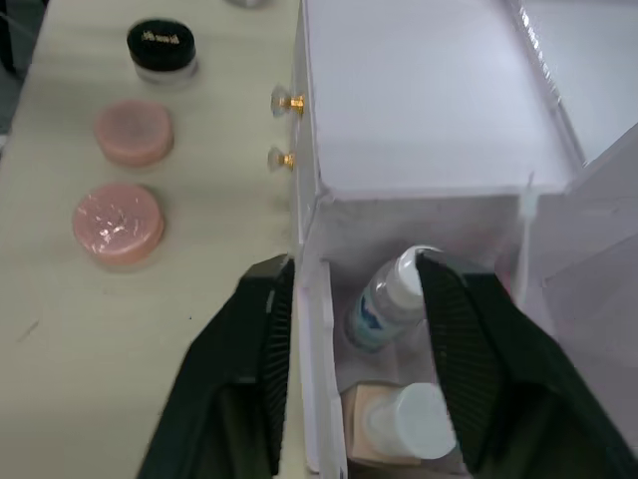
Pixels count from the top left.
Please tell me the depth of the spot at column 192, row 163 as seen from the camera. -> Close to 29.4 centimetres.
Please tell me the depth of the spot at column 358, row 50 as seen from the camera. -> Close to 20.3 centimetres.
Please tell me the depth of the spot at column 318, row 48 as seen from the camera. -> Close to 19.8 centimetres.
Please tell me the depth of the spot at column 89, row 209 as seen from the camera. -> Close to 25.6 centimetres.
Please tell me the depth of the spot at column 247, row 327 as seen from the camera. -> Close to 6.6 centimetres.
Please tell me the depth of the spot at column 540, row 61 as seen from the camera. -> Close to 20.5 centimetres.
